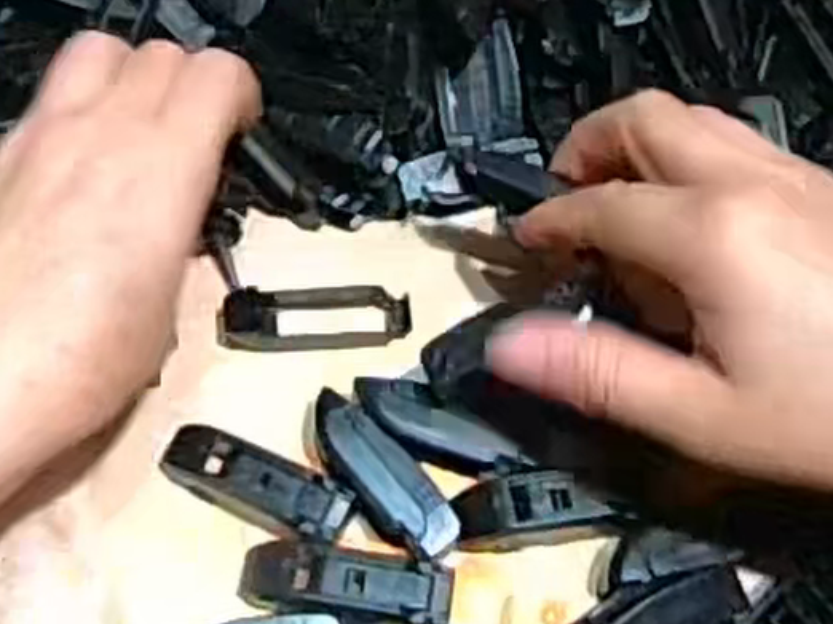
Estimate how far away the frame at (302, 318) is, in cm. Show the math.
Endpoints: (217, 322), (411, 315)
Physical span ~ 5.9 cm
Apparent span = sqrt((411 - 217)**2 + (322 - 315)**2) = 194 px
Focal length ~ 1180 px
Depth = focal length * physical span / apparent span = 1180 * 5.9 / 194 = 35.9 cm
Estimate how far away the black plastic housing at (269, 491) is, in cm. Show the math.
Endpoints: (168, 442), (344, 530)
Physical span ~ 5.5 cm
Apparent span = sqrt((344 - 168)**2 + (530 - 442)**2) = 197 px
Depth = focal length * physical span / apparent span = 1180 * 5.5 / 197 = 32.9 cm
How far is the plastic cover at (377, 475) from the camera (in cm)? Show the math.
Endpoints: (317, 398), (448, 556)
Physical span ~ 5.7 cm
Apparent span = sqrt((448 - 317)**2 + (556 - 398)**2) = 205 px
Depth = focal length * physical span / apparent span = 1180 * 5.7 / 205 = 32.8 cm
